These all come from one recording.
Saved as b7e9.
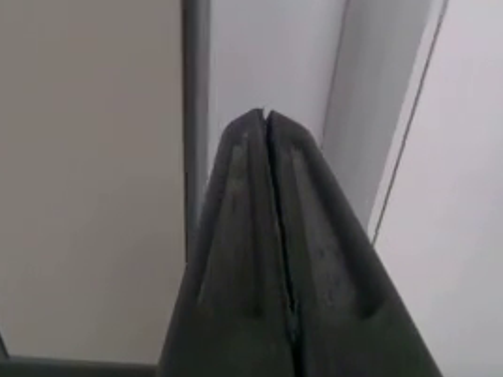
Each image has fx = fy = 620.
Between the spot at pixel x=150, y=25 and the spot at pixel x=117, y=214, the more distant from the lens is the spot at pixel x=117, y=214.
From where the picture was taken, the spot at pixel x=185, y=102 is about 19.4 inches away.
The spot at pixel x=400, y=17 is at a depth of 19.8 inches.
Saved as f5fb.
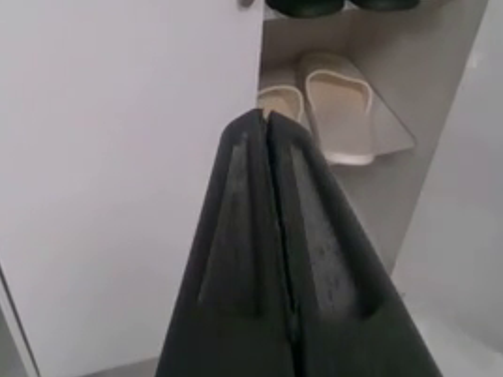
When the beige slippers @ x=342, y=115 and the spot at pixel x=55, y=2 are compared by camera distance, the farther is the beige slippers @ x=342, y=115.
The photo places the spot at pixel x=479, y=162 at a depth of 27.1 inches.
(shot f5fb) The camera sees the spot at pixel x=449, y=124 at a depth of 26.4 inches.
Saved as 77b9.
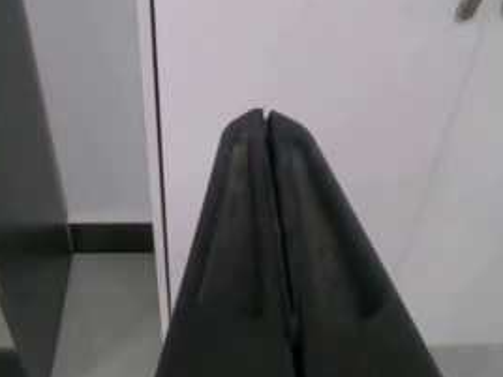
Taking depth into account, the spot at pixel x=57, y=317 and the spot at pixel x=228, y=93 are 23.4 inches apart.
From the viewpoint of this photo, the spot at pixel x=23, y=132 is 29.0 inches away.
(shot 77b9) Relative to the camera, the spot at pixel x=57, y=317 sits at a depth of 37.1 inches.
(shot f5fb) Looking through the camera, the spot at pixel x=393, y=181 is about 32.3 inches away.
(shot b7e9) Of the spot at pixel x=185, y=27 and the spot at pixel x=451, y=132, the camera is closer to the spot at pixel x=185, y=27.
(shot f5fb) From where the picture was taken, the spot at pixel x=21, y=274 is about 22.7 inches away.
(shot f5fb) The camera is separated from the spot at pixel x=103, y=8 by 16.0 inches.
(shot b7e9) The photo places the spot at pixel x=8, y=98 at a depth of 19.5 inches.
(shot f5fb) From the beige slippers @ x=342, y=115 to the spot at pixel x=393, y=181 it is 4.9 inches.
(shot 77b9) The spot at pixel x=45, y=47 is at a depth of 30.5 inches.
